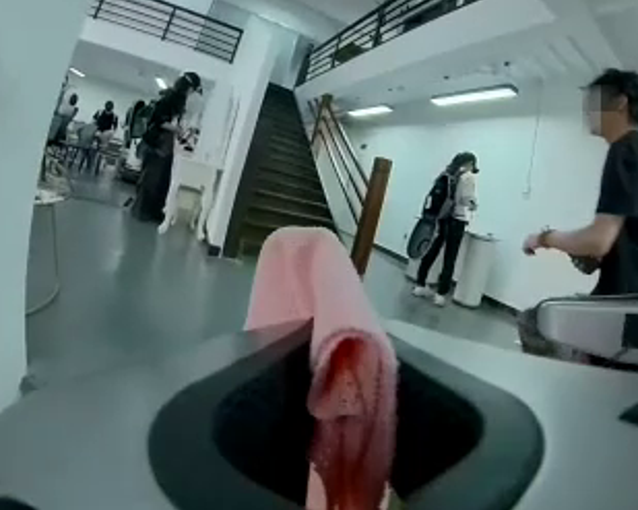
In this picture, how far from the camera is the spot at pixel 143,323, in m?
Roughly 1.513 m
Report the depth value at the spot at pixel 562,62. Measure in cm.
Roughly 214.0 cm
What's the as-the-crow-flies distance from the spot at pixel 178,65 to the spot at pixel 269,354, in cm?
Roughly 598.1 cm
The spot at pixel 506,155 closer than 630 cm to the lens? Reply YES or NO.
YES
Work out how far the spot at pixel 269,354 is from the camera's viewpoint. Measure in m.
Roughly 0.087 m
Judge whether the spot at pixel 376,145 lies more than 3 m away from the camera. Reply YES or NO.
YES
